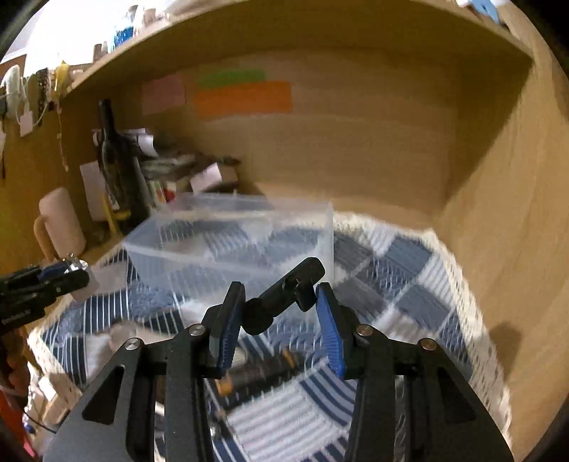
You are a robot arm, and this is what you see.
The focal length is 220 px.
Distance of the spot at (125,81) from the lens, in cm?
Roughly 34.7 cm from the viewpoint.

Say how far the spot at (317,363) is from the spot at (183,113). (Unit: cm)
I get 51.2 cm.

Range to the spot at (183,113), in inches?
Roughly 15.7 in from the viewpoint.

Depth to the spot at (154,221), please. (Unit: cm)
That's 29.0 cm.

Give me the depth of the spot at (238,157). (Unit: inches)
The spot at (238,157) sits about 16.8 in away.

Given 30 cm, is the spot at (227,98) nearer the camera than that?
No

